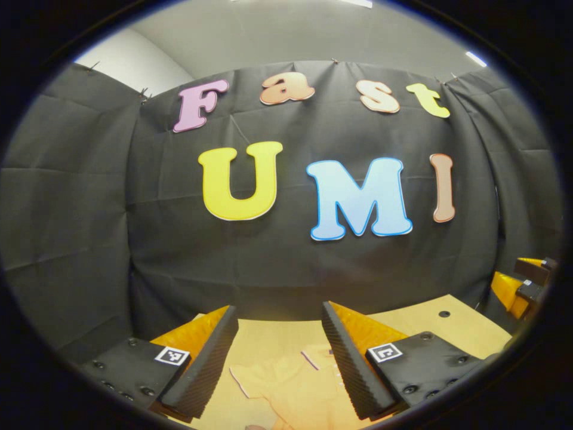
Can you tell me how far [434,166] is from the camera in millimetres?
652

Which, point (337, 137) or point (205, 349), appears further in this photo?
point (337, 137)

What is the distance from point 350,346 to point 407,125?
1002 millimetres

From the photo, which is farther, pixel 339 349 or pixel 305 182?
pixel 305 182

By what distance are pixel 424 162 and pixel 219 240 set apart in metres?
0.972

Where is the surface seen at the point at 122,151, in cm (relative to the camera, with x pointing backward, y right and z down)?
(-74.9, -95.3, -43.5)

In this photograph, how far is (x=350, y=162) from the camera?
0.736m

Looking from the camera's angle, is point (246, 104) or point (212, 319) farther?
point (246, 104)

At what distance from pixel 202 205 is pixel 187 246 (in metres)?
0.216

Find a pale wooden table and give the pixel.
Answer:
(451, 328)

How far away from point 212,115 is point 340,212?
0.882 metres

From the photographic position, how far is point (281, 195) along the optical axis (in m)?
0.739

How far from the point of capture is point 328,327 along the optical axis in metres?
0.117

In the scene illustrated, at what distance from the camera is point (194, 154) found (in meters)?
0.815

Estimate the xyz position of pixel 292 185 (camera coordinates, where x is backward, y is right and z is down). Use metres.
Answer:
(-0.742, 0.023, -0.132)

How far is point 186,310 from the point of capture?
71.7 centimetres

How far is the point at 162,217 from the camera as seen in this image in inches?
29.86

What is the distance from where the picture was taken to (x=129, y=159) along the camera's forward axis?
818 millimetres
